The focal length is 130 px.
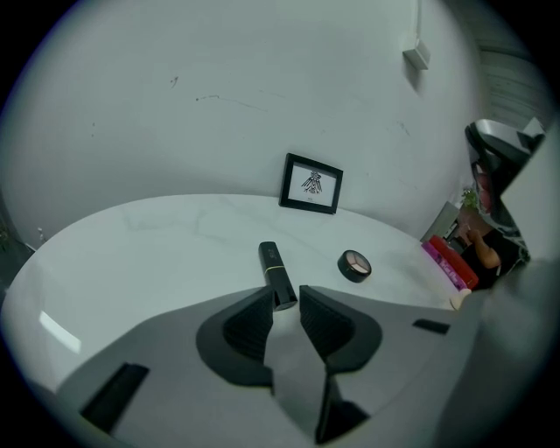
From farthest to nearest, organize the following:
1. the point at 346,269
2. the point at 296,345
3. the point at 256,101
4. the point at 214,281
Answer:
1. the point at 256,101
2. the point at 346,269
3. the point at 214,281
4. the point at 296,345

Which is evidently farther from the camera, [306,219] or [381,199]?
[381,199]

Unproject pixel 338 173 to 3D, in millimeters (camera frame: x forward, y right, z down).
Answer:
(307, 143, -124)

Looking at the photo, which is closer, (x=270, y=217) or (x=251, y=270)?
(x=251, y=270)

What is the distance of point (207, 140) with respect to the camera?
0.713ft

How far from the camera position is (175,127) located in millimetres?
184

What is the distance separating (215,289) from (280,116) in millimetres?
302

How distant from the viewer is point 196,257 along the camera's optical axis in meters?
0.133

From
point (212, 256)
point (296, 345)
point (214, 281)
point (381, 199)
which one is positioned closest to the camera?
point (296, 345)

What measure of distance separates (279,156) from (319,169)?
0.099 meters

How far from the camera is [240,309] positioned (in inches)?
2.57

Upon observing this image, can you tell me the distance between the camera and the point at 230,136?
225mm

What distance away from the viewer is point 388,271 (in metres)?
0.200

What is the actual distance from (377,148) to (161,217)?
1.682 ft

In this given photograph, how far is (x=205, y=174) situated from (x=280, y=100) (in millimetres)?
217

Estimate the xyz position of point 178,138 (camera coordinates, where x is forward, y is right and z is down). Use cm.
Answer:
(19.8, -20.5, -16.9)

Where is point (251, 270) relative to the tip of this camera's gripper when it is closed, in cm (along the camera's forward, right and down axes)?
(3.2, -4.2, 0.1)

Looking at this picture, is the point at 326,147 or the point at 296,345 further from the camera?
the point at 326,147

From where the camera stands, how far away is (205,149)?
22.6 centimetres

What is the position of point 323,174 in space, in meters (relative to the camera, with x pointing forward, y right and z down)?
(0.299, 0.100, -0.116)

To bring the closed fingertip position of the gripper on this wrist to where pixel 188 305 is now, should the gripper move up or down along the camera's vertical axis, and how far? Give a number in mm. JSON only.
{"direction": "down", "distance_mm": 24}

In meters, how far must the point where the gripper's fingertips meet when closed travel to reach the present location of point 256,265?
0.055

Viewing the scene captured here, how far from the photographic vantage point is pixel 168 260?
118 mm

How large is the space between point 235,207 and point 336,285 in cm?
20.6

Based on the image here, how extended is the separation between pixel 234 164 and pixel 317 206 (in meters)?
0.212

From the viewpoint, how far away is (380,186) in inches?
14.74

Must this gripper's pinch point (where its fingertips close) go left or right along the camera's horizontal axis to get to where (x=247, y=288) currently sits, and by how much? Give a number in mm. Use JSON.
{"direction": "left", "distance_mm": 43}
